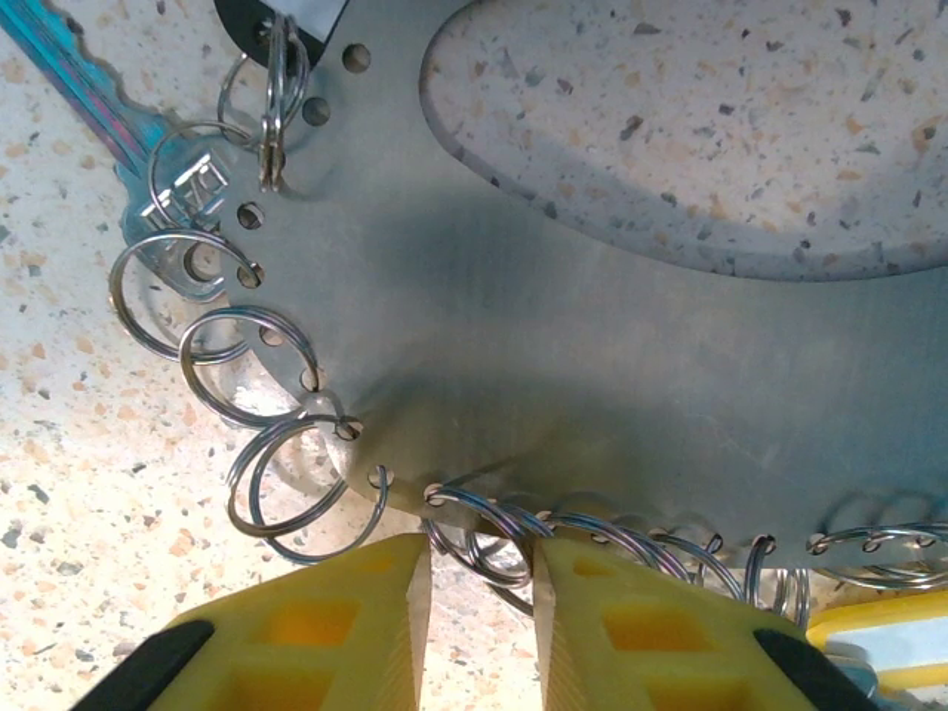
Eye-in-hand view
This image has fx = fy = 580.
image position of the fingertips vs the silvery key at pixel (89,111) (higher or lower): Lower.
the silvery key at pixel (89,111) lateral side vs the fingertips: Left.
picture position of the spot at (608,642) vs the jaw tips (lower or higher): Lower.
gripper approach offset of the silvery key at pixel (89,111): 2.7 cm.
